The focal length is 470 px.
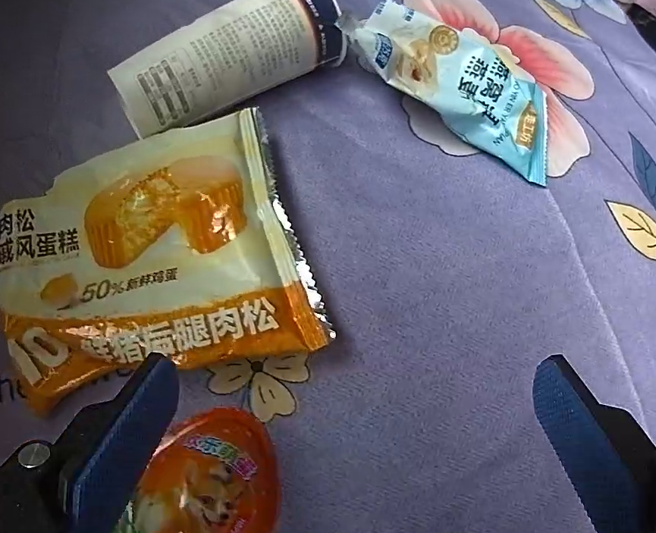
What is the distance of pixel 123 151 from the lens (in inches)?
7.29

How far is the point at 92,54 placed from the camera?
0.234 meters

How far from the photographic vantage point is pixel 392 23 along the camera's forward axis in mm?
203

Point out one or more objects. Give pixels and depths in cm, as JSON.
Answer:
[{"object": "light-blue snack wrapper", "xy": [465, 92], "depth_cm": 21.2}, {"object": "purple flowered sheet", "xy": [442, 274], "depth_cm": 19.9}, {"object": "small dog-print jelly cup", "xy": [207, 501], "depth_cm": 13.2}, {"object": "white crushed tube", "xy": [230, 46], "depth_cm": 18.6}, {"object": "orange cake wrapper", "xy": [154, 258], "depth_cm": 16.5}]

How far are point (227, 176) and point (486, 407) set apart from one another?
139mm

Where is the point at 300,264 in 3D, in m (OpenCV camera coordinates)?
(-0.010, -0.001, 0.172)

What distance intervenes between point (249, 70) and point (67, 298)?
0.125 meters

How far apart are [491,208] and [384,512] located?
0.482ft

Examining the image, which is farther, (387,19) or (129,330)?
(387,19)

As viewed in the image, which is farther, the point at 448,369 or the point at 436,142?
the point at 436,142

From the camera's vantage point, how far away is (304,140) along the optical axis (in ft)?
0.723

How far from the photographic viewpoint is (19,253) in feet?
0.511

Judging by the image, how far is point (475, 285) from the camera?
198 millimetres

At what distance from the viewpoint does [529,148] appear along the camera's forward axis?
0.217 metres

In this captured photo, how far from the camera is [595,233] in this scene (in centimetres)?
21.4

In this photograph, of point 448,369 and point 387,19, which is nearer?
point 448,369

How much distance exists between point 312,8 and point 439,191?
0.351 feet

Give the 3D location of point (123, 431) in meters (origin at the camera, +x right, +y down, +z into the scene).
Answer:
(-0.041, 0.033, 0.083)
